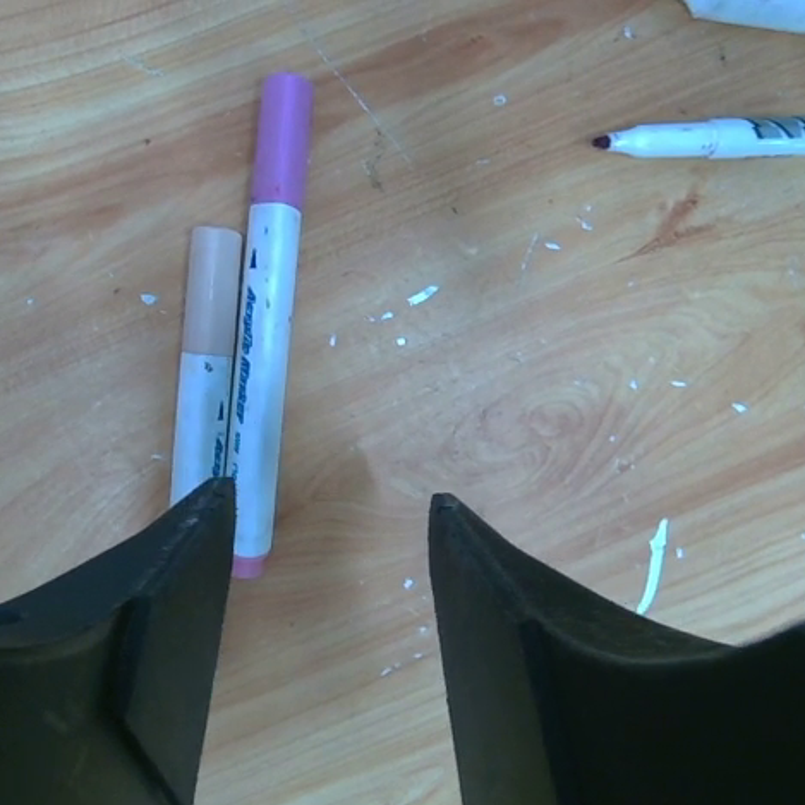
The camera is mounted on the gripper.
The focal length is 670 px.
<question>How far apart are the white pen at (203, 416) and the pink-tipped marker at (278, 189) in real space, point to point?</question>
<answer>A string stretched from the white pen at (203, 416) to the pink-tipped marker at (278, 189) would measure 57 mm.</answer>
<question>Let me know the length of the pink-tipped marker at (278, 189).</question>
<answer>A ruler laid along the pink-tipped marker at (278, 189) would read about 122 mm.</answer>
<question>Depth of the pink-tipped marker at (278, 189) from the viewer?</question>
<answer>The pink-tipped marker at (278, 189) appears at a camera distance of 158 mm.</answer>
